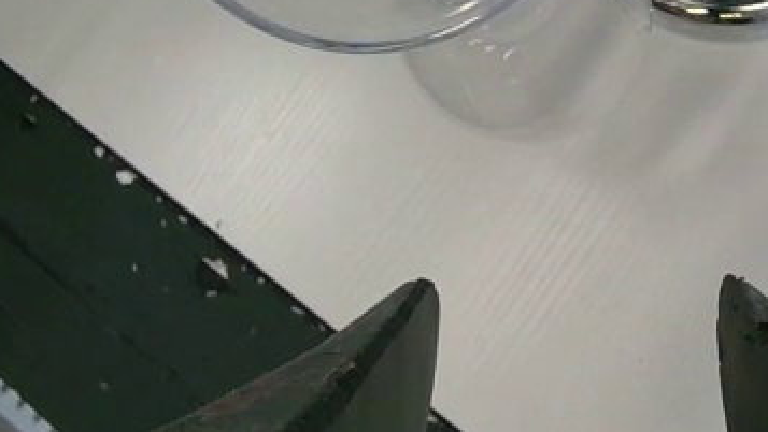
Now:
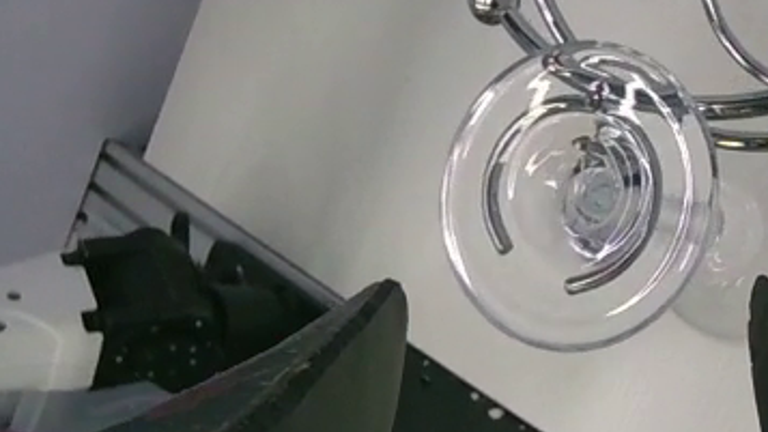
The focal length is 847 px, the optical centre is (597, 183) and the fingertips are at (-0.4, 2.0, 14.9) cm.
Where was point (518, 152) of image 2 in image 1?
out of view
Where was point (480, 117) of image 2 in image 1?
out of view
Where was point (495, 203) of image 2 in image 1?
out of view
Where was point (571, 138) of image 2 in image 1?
out of view
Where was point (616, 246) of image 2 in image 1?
out of view
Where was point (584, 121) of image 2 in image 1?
out of view
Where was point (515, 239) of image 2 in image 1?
out of view
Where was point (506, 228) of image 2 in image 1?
out of view
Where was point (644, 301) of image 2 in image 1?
[421, 21]
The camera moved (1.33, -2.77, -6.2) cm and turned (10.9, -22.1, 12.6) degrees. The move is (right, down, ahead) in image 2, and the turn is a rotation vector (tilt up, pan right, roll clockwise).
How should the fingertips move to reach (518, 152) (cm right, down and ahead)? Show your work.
Match in image 1: out of view, so can't triangulate
Depth ~ 19.9 cm
Right of the camera = (x - centre x) * depth / focal length = (518 - 597) * 19.9 / 847 = -1.9 cm
Down from the camera = (y - centre y) * depth / focal length = (152 - 183) * 19.9 / 847 = -0.7 cm
From the fingertips = (right, down, depth) - fingertips = (-1.9, -0.7, 19.9) - (-0.4, 2.0, 14.9) = (-1.5, -2.7, 5.0) cm
Between the fingers? no
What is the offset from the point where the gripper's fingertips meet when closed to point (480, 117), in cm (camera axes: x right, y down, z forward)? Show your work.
Match in image 1: out of view, so can't triangulate
Depth ~ 20.2 cm
Right of the camera = (x - centre x) * depth / focal length = (480 - 597) * 20.2 / 847 = -2.8 cm
Down from the camera = (y - centre y) * depth / focal length = (117 - 183) * 20.2 / 847 = -1.6 cm
From the fingertips = (right, down, depth) - fingertips = (-2.8, -1.6, 20.2) - (-0.4, 2.0, 14.9) = (-2.4, -3.6, 5.3) cm
Between the fingers? no
